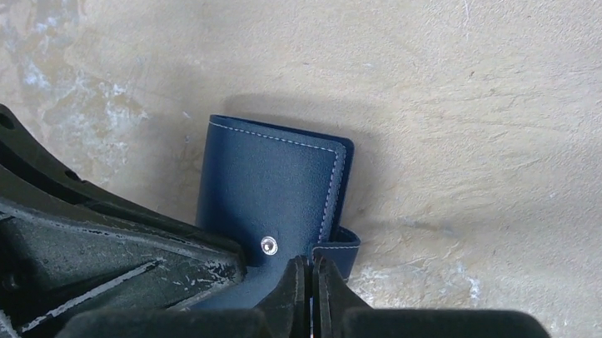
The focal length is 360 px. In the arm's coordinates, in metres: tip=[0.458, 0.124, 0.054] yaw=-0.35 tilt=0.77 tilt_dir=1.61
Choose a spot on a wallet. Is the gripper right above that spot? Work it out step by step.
Wallet: pixel (276, 170)
Going straight down, the gripper lands at: (338, 255)
Error right in the image ≈ -0.020 m
Error up in the image ≈ 0.043 m
Image right, in the arm's axes = (cos(yaw), sin(yaw)) = (cos(-0.35), sin(-0.35)) = (0.939, -0.343)
Image up, in the arm's axes = (-sin(yaw), cos(yaw)) = (0.343, 0.939)
Move = error right · image right + error up · image up = -0.020 · (0.939, -0.343) + 0.043 · (0.343, 0.939) = (-0.004, 0.047) m
Goal = tip + move = (0.458, 0.124) + (-0.004, 0.047) = (0.454, 0.171) m
Length of the move = √((-0.004)² + 0.047²) = 0.047 m
Lined up (within 0.02 m)? 0.047 ≥ 0.02, so no
